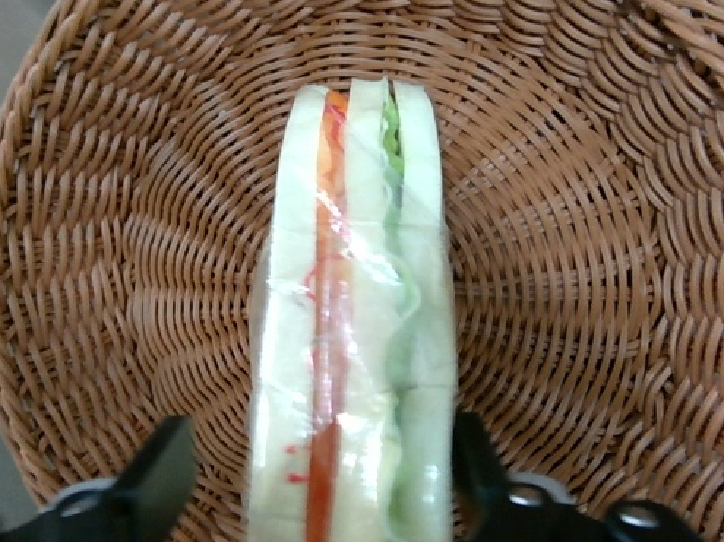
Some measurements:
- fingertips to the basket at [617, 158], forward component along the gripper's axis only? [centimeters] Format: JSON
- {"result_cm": 5.0}
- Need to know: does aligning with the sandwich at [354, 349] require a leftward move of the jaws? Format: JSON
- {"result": false}
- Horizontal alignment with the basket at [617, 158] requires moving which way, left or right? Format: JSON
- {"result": "right"}
